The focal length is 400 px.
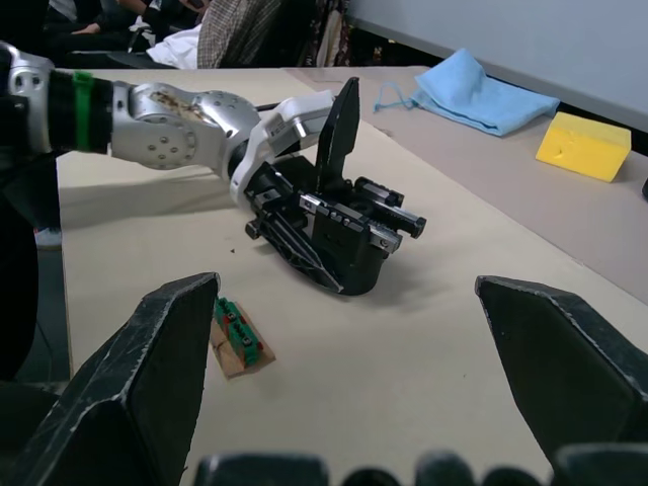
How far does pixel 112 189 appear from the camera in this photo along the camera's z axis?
348mm

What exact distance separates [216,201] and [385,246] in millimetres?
179

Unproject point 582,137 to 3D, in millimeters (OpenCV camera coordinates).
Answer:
(320, -131, 494)

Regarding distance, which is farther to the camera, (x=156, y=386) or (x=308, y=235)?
(x=308, y=235)

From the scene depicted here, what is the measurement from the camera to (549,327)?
7.5cm

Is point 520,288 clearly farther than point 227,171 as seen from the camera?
No

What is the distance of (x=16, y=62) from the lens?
0.839 feet

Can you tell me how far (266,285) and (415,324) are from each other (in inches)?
4.02

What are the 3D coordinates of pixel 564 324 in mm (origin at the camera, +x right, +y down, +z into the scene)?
(43, 15, 71)

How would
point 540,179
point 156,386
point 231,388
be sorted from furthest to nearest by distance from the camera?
point 540,179
point 231,388
point 156,386

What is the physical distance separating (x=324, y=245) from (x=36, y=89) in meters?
0.215

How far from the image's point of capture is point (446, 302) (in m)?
0.277

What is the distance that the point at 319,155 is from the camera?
0.806 feet

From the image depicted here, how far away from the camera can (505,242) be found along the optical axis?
34.9 cm

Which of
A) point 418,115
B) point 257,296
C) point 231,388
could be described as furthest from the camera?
point 418,115

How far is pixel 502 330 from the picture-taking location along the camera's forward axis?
93 millimetres

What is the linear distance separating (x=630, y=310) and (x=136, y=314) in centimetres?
34.0

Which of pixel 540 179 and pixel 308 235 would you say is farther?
pixel 540 179

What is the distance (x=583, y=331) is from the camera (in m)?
0.068

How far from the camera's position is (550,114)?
72.4 cm

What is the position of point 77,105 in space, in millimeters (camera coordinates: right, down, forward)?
(-172, -94, 272)

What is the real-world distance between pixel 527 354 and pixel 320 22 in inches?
54.28

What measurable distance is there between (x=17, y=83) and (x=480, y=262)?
13.81 inches
